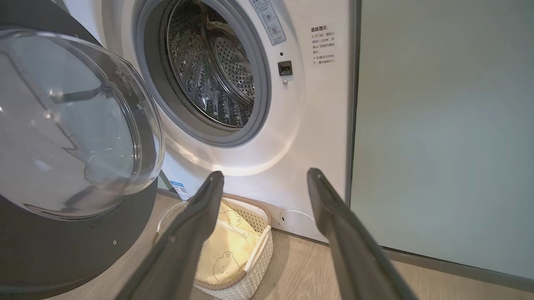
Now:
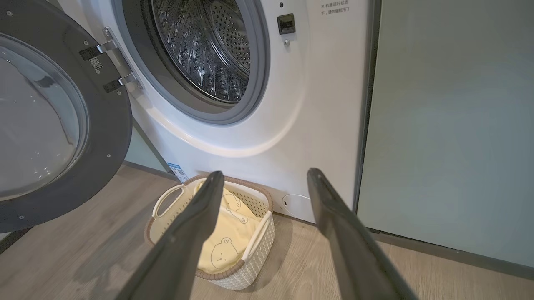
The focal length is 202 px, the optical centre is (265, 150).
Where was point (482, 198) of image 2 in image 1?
[453, 210]
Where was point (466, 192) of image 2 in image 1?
[439, 205]
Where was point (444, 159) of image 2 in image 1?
[418, 177]
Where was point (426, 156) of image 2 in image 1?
[403, 174]
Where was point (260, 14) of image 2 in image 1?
[264, 59]
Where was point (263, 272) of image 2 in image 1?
[262, 285]
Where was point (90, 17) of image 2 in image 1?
[111, 50]
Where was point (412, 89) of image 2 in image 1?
[386, 121]
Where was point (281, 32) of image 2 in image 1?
[281, 74]
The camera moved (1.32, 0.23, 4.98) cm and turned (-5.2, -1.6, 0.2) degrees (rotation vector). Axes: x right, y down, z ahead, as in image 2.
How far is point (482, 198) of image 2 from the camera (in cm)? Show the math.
Match in image 1: (453, 210)
Lens distortion: too large to triangulate
Depth ~ 26.9 cm
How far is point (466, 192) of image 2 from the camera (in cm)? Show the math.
Match in image 1: (439, 205)
Lens distortion: too large to triangulate
Depth ~ 27.4 cm
